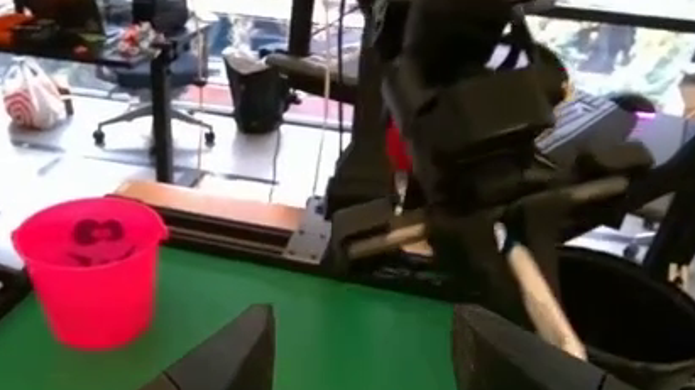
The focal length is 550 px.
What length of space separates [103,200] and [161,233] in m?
0.10

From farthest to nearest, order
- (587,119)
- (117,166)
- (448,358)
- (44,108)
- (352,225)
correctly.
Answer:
1. (44,108)
2. (117,166)
3. (587,119)
4. (448,358)
5. (352,225)

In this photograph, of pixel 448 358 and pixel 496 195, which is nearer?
pixel 496 195

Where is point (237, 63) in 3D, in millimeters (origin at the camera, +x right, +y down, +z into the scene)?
(-642, -759, 3177)

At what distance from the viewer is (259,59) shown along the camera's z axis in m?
3.23

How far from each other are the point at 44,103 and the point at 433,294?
3077mm

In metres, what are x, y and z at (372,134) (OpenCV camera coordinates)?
(0.028, -0.070, 0.649)

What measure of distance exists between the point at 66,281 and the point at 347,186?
32.4 centimetres

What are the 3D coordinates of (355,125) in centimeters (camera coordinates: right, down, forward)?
(0.8, -8.1, 65.6)

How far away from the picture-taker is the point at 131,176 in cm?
268.1

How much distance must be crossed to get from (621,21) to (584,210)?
341.2 centimetres

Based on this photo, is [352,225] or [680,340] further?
[680,340]

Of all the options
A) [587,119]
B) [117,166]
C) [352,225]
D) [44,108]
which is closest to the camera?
[352,225]

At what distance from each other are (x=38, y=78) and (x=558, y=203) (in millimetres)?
3414

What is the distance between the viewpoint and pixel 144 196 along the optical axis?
0.83 metres

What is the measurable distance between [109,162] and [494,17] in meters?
2.81

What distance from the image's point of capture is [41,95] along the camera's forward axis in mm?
3044

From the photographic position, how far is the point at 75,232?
1.958ft

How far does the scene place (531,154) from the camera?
12.09 inches

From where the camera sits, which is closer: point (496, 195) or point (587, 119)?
point (496, 195)

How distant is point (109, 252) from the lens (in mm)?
620

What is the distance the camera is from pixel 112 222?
2.010 ft

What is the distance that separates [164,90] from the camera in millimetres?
2219
